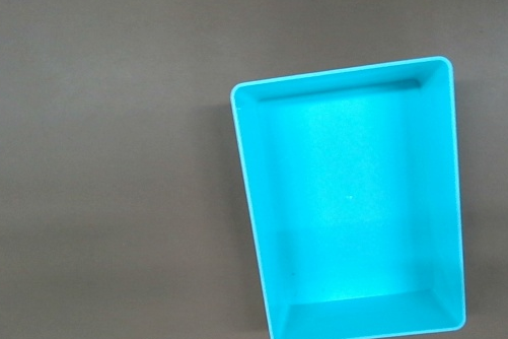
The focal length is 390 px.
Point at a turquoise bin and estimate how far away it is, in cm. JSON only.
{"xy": [348, 151], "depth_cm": 53.9}
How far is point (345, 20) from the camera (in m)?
0.509
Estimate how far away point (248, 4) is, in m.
0.507
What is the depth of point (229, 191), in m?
0.554
